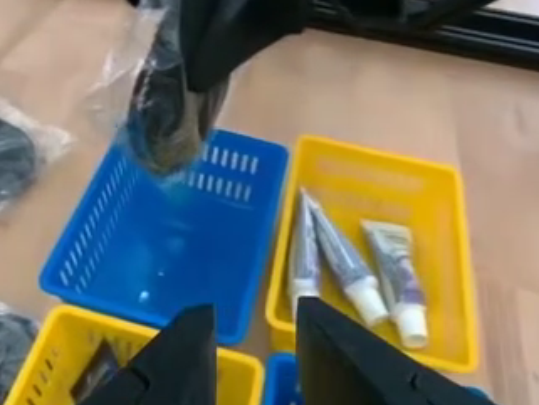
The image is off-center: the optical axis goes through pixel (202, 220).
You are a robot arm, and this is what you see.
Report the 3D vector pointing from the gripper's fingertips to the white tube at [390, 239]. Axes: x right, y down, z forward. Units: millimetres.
(120, -6, 266)
